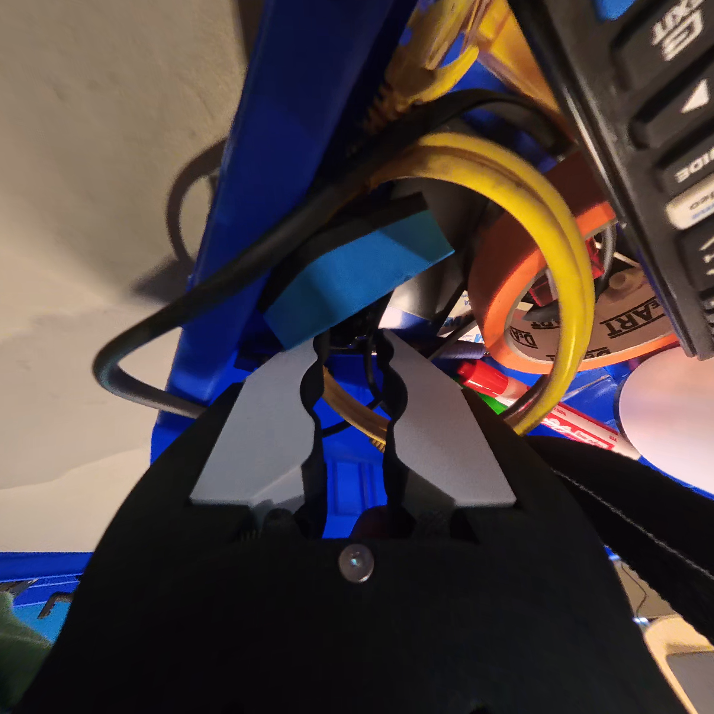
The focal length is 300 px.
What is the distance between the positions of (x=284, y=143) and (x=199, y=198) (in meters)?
0.07

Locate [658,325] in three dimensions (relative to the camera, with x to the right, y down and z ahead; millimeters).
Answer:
(128, -13, 127)

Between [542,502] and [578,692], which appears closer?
[578,692]

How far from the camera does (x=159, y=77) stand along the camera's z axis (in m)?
0.09

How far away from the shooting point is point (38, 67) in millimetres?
81

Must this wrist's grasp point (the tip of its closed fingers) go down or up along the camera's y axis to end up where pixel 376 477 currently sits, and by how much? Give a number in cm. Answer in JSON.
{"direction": "down", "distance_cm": 8.2}

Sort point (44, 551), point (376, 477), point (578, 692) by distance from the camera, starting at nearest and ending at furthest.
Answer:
point (578, 692)
point (376, 477)
point (44, 551)

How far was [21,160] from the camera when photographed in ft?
0.31

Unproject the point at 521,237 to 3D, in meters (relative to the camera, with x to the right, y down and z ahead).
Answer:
(0.052, -0.038, 0.094)

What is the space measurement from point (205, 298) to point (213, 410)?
0.04 metres

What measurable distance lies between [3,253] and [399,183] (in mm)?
150

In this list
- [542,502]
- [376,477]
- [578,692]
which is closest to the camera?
[578,692]

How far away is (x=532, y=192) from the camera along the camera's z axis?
0.07m

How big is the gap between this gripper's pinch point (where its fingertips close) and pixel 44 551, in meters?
0.51

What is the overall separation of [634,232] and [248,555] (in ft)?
0.32

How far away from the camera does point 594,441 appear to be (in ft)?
0.59

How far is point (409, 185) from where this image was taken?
101 millimetres

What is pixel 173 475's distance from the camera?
6.7 centimetres

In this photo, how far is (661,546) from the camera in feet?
0.23

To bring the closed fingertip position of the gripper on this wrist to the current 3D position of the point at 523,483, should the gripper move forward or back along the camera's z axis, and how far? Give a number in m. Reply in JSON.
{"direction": "back", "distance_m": 0.084}

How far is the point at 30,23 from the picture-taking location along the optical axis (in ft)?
0.25

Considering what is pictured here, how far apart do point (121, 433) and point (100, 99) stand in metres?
0.20

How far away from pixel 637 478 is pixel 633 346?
77mm

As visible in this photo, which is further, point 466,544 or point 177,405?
point 177,405

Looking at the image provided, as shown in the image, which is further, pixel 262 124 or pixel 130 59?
pixel 130 59

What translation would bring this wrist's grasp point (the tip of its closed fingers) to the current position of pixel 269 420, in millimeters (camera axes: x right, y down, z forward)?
(-22, 33, -71)

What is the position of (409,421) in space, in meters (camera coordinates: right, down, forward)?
(0.015, 0.018, 0.083)
